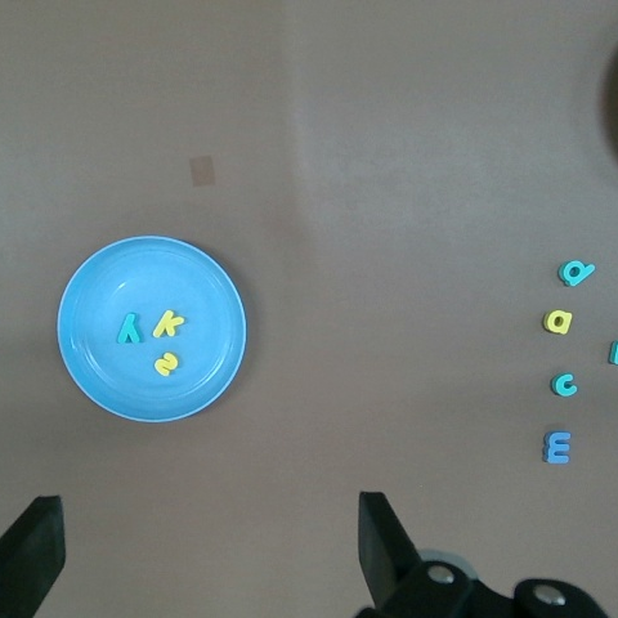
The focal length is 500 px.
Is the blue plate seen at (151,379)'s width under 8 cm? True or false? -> false
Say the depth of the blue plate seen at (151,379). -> 54.7 cm
